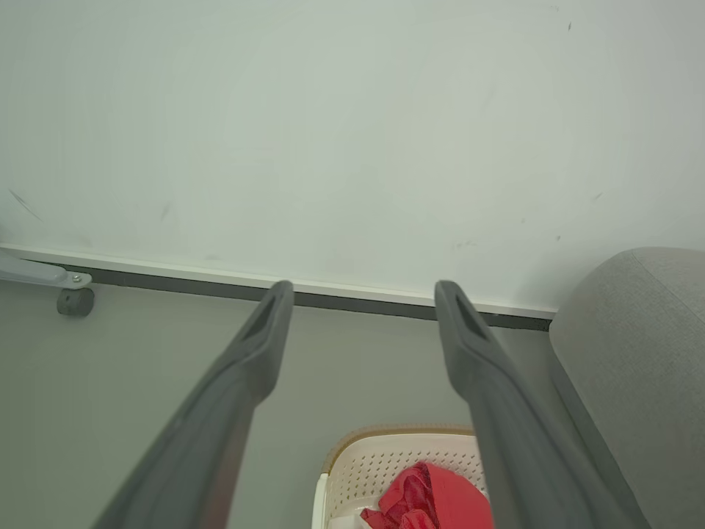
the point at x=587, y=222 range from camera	659 mm.
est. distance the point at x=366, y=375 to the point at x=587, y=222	511 mm.
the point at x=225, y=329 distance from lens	682 mm.
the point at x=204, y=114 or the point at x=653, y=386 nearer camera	The point at x=653, y=386.
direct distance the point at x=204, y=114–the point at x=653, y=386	742 mm.
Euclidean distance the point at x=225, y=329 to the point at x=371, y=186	386 mm.
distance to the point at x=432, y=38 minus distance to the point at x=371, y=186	-117 mm.
